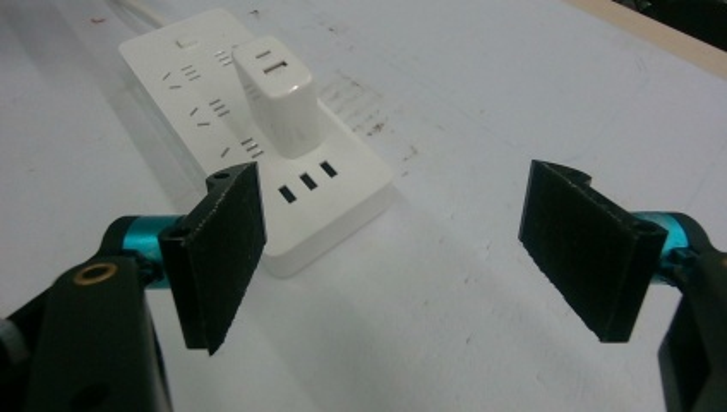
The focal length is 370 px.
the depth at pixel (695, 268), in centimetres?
Approx. 7.2 centimetres
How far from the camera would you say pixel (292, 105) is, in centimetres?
Approx. 18.4 centimetres
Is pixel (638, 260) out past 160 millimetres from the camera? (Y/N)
N
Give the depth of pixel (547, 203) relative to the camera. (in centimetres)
Approx. 10.0 centimetres
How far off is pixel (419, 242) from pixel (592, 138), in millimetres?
Approx. 161 millimetres
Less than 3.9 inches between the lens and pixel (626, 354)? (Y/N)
N
